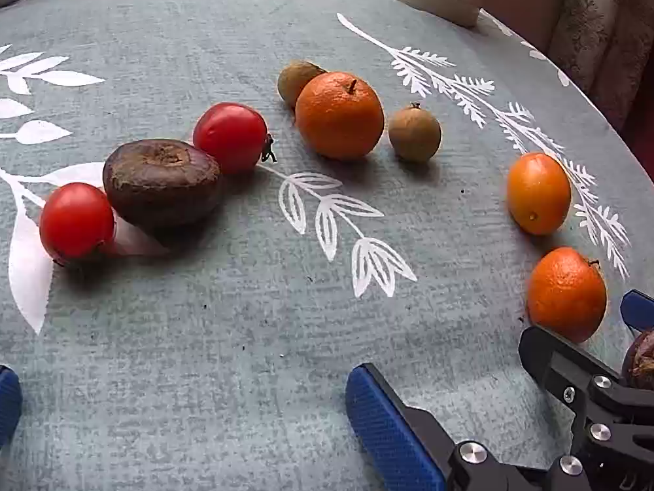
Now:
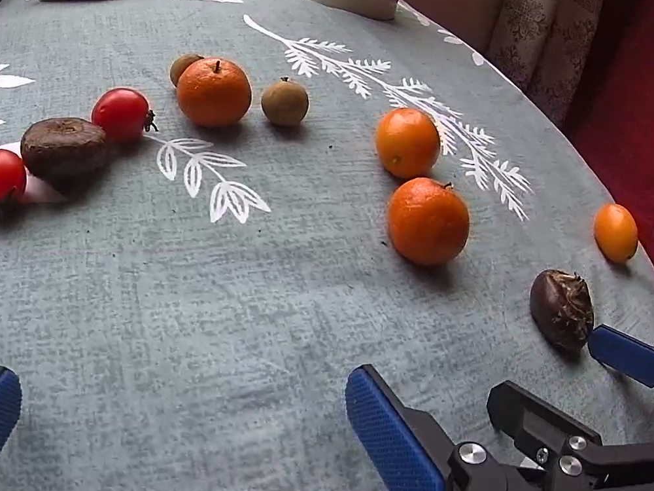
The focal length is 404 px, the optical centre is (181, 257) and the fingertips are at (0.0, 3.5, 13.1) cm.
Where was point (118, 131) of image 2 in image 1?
[231, 162]
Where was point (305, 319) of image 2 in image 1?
[460, 424]
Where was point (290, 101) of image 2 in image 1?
[424, 134]
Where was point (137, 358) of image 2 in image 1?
[286, 489]
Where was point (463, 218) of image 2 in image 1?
[603, 301]
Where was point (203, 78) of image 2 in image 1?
[336, 100]
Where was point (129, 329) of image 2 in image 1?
[274, 451]
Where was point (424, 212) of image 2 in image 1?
[574, 295]
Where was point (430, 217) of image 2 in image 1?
[578, 302]
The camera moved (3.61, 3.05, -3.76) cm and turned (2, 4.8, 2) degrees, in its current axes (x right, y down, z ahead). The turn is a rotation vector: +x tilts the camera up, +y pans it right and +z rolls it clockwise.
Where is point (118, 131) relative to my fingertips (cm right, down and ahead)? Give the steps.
In image 1: (231, 162)
Lens distortion: small
Without the rotation = (231, 162) rotated by (-2, -4.8, -2) degrees = (194, 176)
Parallax in x = 194 - 118 = 76 px
Pixels from centre = 194 - 181 = 13 px
Depth = (focal length · move right - pixels from centre · move ahead) / parallax = (404 · 3.61 - 13 · (-3.76)) / 76 = (1458.44 - (-48.88)) / 76 = 1507.32 / 76 = 19.8 cm
Right of the camera ≈ -3.3 cm
Down from the camera ≈ -6.5 cm
From the fingertips = (right, down, depth) - fingertips = (-3.3, -6.5, 19.8) - (0.0, 3.5, 13.1) = (-3.3, -10.0, 6.7) cm
Would closing now pinch that exact spot? no
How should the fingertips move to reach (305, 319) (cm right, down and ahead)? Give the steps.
In image 1: (460, 424)
Lens distortion: too large to triangulate
Depth ≈ 13.9 cm
Right of the camera = (x - centre x) · depth / focal length = (305 - 181) · 13.9 / 404 = 4.3 cm
Down from the camera = (y - centre y) · depth / focal length = (319 - 257) · 13.9 / 404 = 2.1 cm
From the fingertips = (right, down, depth) - fingertips = (4.3, 2.1, 13.9) - (0.0, 3.5, 13.1) = (4.3, -1.4, 0.8) cm
Would closing now pinch that exact spot? maybe
